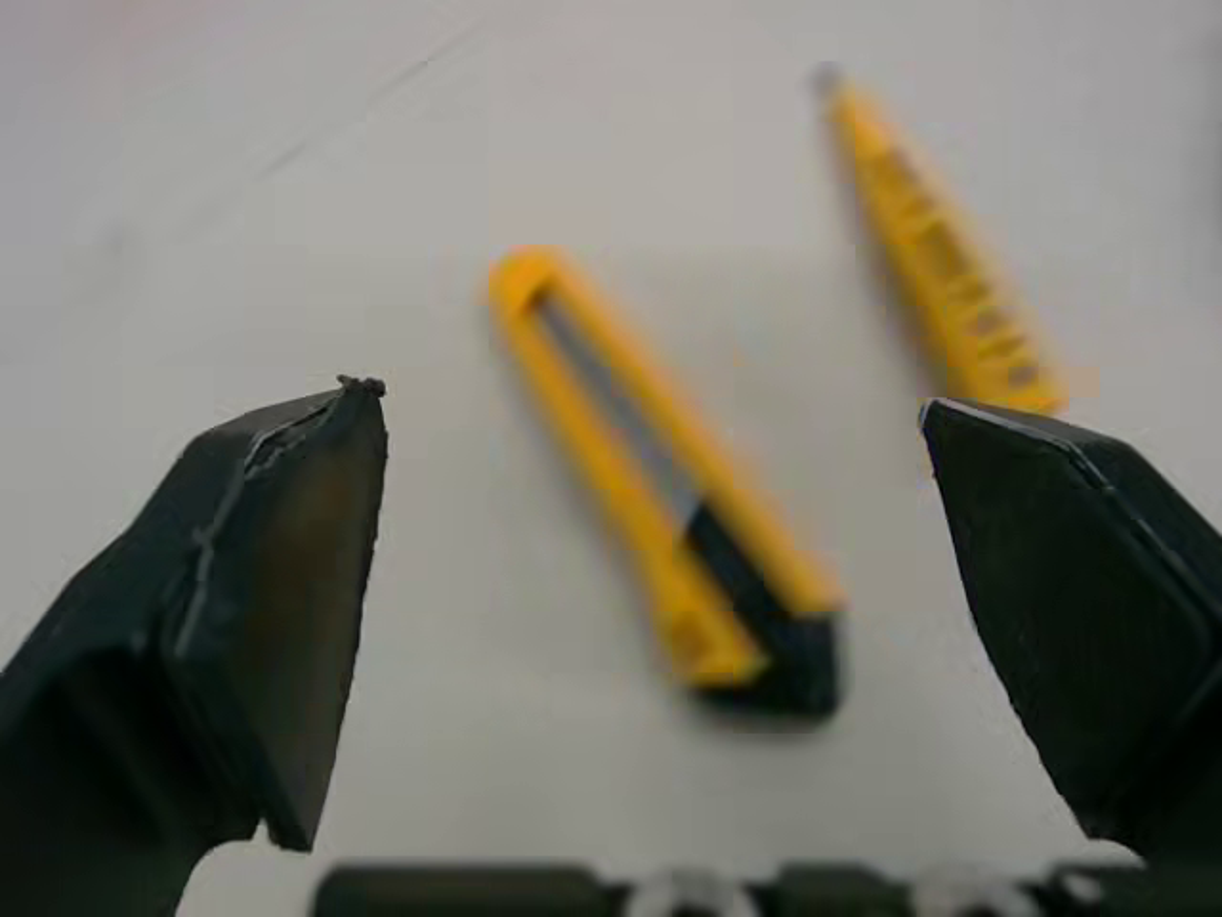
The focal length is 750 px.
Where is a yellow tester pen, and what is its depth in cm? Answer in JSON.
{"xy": [974, 333], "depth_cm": 18.2}
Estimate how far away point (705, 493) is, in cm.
17.9
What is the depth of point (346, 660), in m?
0.08
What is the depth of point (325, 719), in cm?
7.3
